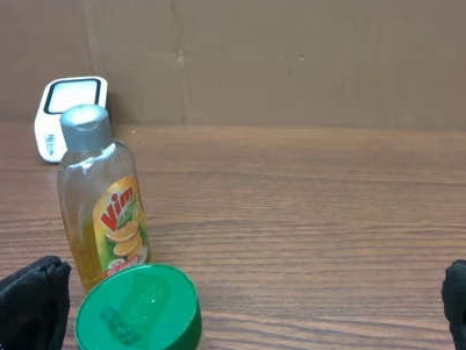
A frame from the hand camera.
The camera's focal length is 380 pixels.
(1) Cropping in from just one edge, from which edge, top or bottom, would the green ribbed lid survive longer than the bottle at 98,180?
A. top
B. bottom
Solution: A.
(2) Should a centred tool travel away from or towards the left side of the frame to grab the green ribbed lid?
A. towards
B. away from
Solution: A.
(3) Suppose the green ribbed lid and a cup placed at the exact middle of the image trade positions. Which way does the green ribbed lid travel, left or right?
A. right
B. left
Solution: A.
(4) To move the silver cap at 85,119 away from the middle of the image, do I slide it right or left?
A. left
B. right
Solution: A.
